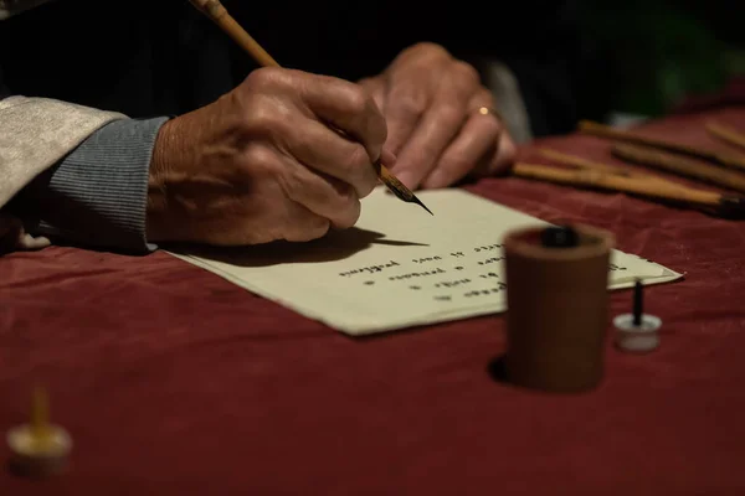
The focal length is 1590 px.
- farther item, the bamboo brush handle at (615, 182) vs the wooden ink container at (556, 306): The bamboo brush handle
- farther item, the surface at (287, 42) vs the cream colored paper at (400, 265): The surface at (287, 42)
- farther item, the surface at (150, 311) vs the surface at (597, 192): The surface at (597, 192)
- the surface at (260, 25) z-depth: 41.5 inches
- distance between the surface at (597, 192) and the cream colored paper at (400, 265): 8.1 inches
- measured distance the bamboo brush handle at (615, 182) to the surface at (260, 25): 12.3 inches
